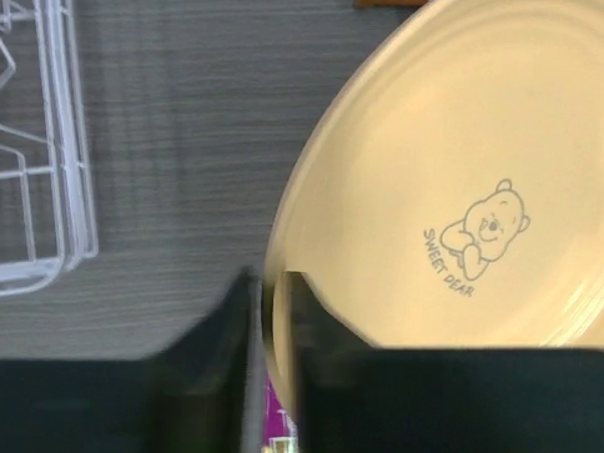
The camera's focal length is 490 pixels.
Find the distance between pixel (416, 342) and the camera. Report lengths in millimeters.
196 millimetres.
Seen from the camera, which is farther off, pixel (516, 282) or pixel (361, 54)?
Pixel (361, 54).
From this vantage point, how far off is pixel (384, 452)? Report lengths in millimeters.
40 millimetres.
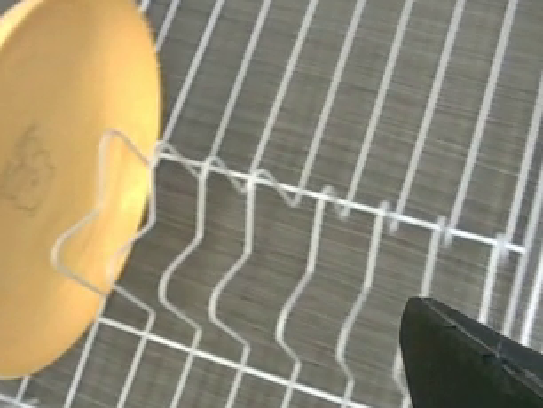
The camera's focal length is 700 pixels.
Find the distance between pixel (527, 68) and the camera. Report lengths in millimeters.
455 millimetres.
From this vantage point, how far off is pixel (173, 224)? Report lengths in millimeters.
440 millimetres.
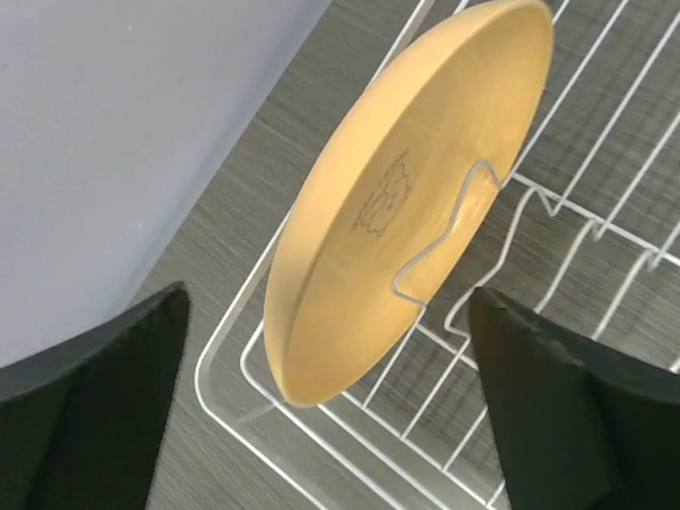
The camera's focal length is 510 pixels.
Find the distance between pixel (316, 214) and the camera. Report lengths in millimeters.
154 millimetres.
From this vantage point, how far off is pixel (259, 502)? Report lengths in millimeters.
358 millimetres.
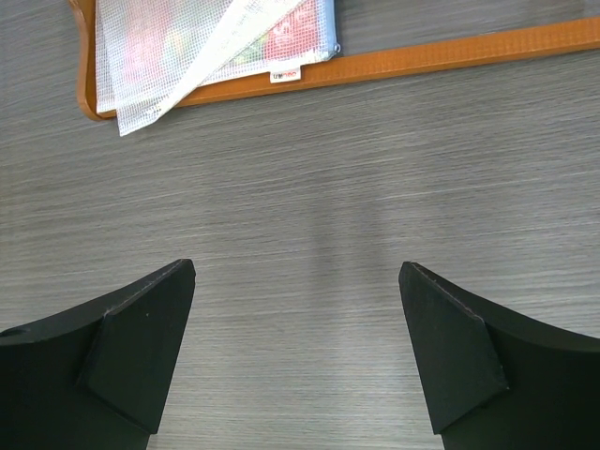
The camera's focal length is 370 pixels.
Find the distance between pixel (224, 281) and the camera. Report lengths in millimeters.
332 millimetres.
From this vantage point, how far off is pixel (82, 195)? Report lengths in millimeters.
388 millimetres.
